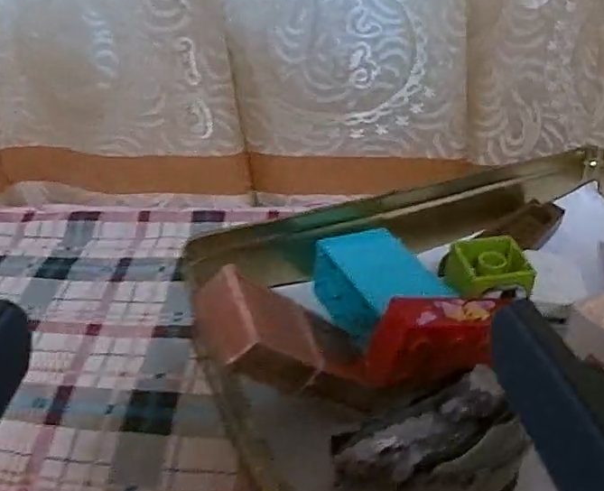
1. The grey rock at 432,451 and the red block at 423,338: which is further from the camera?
The red block.
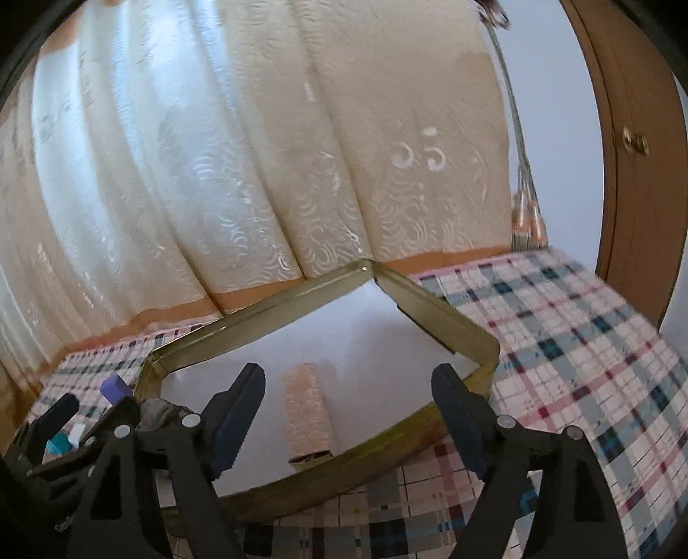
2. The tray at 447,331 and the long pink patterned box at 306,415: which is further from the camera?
The tray.
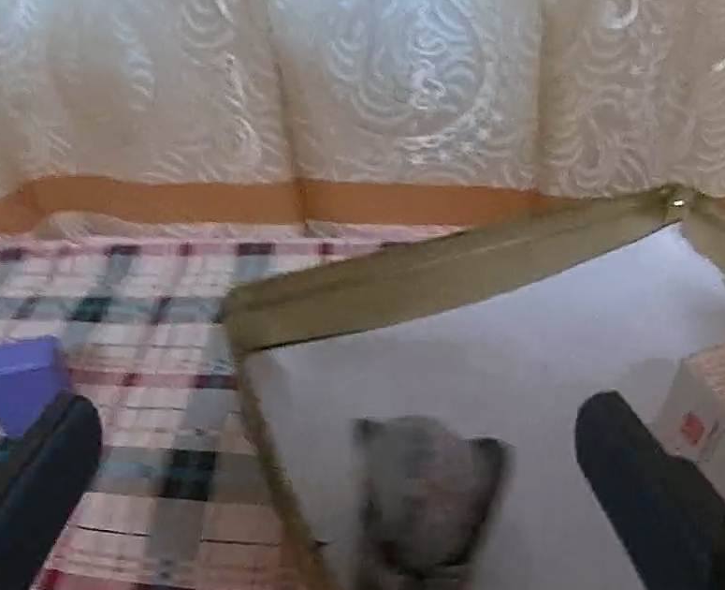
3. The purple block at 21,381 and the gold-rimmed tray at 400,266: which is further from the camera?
The gold-rimmed tray.
